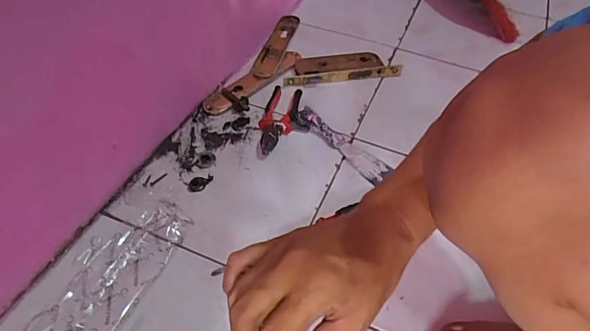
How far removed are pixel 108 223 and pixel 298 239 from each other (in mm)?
395

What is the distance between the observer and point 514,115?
181 millimetres

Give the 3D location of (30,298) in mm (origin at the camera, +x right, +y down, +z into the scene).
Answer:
(-323, 162, 514)

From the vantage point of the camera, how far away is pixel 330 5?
1.054 m

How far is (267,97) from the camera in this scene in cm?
77.9

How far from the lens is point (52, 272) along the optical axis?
537 millimetres

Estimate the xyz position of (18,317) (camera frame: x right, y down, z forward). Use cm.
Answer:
(-32.4, 17.8, 49.4)

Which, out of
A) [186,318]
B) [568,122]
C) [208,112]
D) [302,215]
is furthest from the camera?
[208,112]

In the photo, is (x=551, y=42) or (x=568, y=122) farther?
(x=551, y=42)

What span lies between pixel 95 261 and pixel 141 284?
0.208 feet

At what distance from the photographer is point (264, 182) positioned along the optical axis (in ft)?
2.149

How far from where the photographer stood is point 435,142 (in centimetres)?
22.8

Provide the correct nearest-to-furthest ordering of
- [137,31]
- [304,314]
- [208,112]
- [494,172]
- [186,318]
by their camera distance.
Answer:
[494,172], [304,314], [186,318], [208,112], [137,31]

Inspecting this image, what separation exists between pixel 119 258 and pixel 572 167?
1.677 feet

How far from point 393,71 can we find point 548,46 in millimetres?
670

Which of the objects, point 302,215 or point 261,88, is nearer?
point 302,215

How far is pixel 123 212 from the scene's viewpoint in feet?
1.984

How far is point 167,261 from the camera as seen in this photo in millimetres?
555

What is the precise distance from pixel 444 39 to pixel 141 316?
817 millimetres

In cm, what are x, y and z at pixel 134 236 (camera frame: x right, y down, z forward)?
(-21.2, 9.4, 55.6)

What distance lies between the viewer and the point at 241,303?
26.3cm

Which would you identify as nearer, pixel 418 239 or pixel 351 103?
pixel 418 239

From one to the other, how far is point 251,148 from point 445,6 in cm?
67.4
